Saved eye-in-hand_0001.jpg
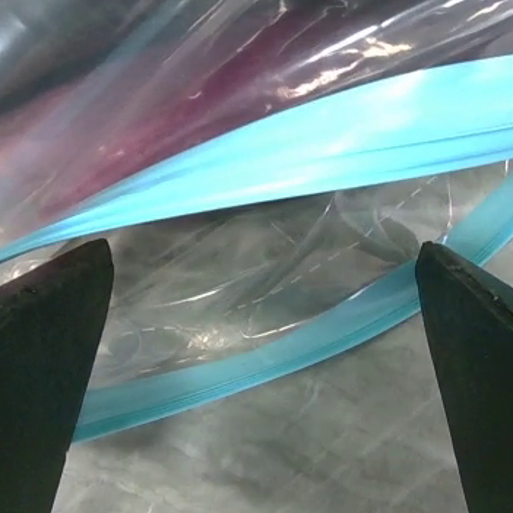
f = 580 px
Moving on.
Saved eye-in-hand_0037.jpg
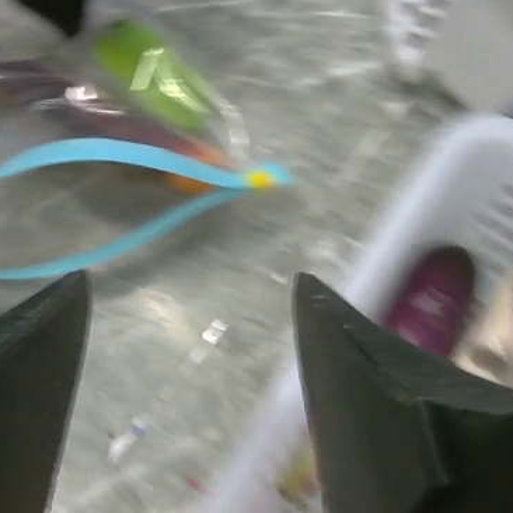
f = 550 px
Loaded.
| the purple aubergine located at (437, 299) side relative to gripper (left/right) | Right |
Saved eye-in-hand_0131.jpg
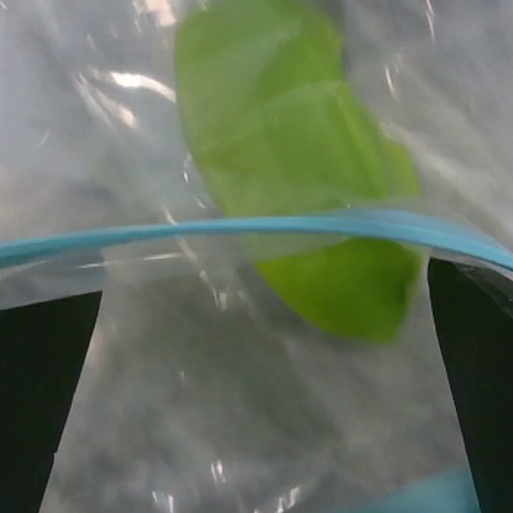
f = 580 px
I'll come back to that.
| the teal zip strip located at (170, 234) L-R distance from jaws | 2.9 centimeters to the left |
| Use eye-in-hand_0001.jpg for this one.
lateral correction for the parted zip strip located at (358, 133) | Right |
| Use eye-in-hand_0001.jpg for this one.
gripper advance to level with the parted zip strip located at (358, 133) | 1.1 centimeters |
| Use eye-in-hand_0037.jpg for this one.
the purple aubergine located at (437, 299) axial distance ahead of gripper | 8.0 centimeters |
